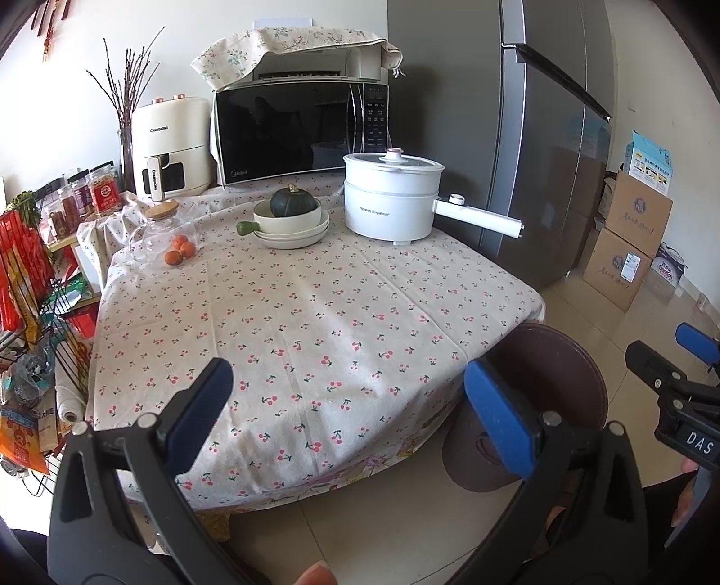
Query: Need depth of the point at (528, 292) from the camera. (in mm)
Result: The point at (528, 292) sits about 453 mm away.
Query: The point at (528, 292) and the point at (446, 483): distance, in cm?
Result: Looks like 42.3 cm.
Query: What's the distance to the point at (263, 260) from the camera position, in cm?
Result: About 54.5 cm.
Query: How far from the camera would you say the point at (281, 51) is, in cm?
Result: Around 43.0 cm.
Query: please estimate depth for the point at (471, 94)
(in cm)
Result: I'd estimate 54.7 cm.
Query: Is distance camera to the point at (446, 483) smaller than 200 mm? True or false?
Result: false
